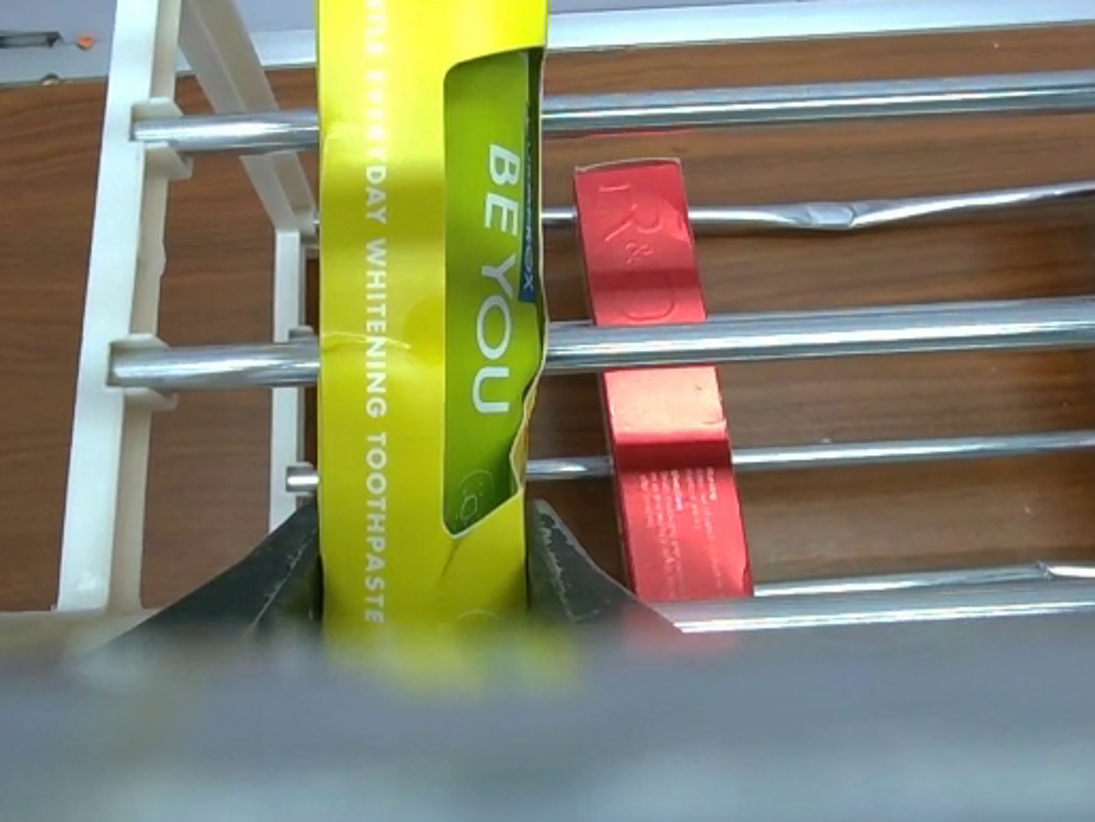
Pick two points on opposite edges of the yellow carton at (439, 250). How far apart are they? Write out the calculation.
Physical size: about 3.1 cm
Opposite edges: (320, 250), (540, 250)
Apparent size = 540 - 320 = 220 px
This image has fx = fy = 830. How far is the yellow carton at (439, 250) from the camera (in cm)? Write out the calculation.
Depth = focal length * physical size / apparent size = 830 * 3.1 / 220 = 11.7 cm
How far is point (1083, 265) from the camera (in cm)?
38.0
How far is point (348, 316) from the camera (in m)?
0.109
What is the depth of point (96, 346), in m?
0.173
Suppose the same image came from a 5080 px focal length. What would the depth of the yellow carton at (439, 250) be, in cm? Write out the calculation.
Depth = focal length * physical size / apparent size = 5080 * 3.1 / 220 = 71.6 cm
